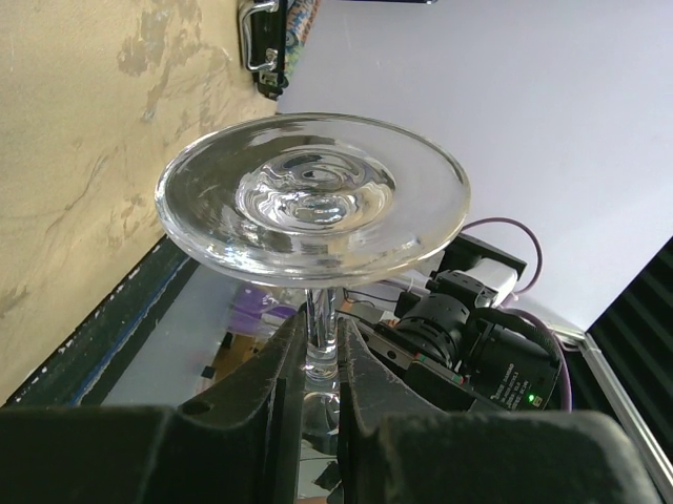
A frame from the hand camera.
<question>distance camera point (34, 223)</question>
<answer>21.7 cm.</answer>
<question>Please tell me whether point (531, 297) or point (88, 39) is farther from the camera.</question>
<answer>Point (531, 297).</answer>
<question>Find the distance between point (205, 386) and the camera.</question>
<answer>96.9 cm.</answer>
